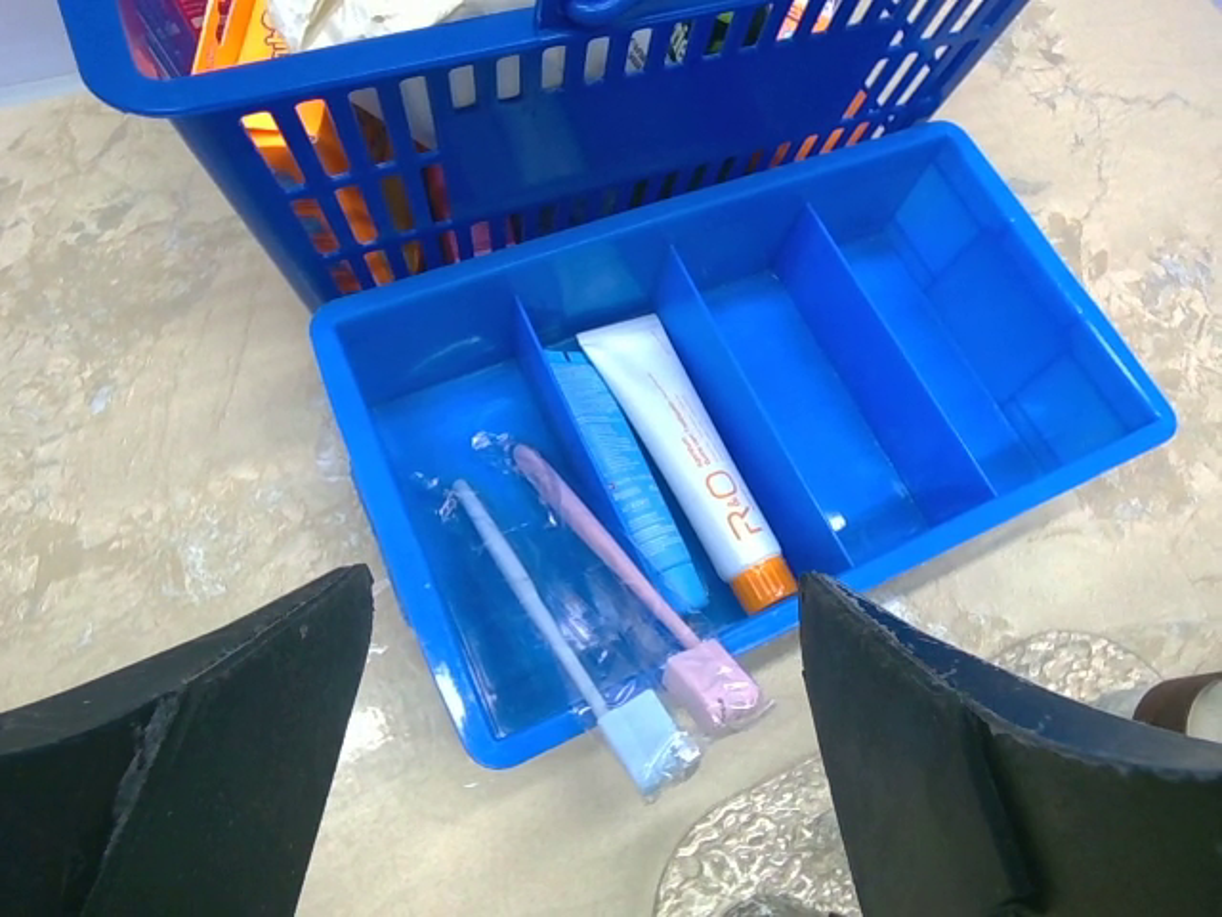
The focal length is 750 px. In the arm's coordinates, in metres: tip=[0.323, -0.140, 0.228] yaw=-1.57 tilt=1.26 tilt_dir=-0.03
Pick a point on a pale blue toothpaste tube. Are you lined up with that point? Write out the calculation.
Pale blue toothpaste tube: pixel (621, 467)
Going straight down, the gripper lands at: (562, 678)
Gap right in the image ≈ 0.027 m
Gap up in the image ≈ 0.106 m
Image right, in the arm's axes = (cos(yaw), sin(yaw)) = (cos(-1.57), sin(-1.57)) = (0.001, -1.000)
Image up, in the arm's axes = (-sin(yaw), cos(yaw)) = (1.000, 0.001)
Move = gap right × image right + gap up × image up = 0.027 × (0.001, -1.000) + 0.106 × (1.000, 0.001) = (0.106, -0.027) m
Target = tip + move = (0.323, -0.140) + (0.106, -0.027) = (0.429, -0.167) m
Length of the move = √(0.106² + (-0.027)²) = 0.109 m
Lined up (within 0.02 m)? 0.109 ≥ 0.02, so no
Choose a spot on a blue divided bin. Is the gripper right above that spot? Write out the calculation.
Blue divided bin: pixel (909, 377)
Going straight down, the gripper lands at: (562, 678)
Gap right in the image ≈ 0.166 m
Gap up in the image ≈ 0.148 m
Image right, in the arm's axes = (cos(yaw), sin(yaw)) = (cos(-1.57), sin(-1.57)) = (0.001, -1.000)
Image up, in the arm's axes = (-sin(yaw), cos(yaw)) = (1.000, 0.001)
Move = gap right × image right + gap up × image up = 0.166 × (0.001, -1.000) + 0.148 × (1.000, 0.001) = (0.148, -0.166) m
Target = tip + move = (0.323, -0.140) + (0.148, -0.166) = (0.471, -0.306) m
Length of the move = √(0.148² + (-0.166)²) = 0.222 m
Lined up (within 0.02 m)? 0.222 ≥ 0.02, so no
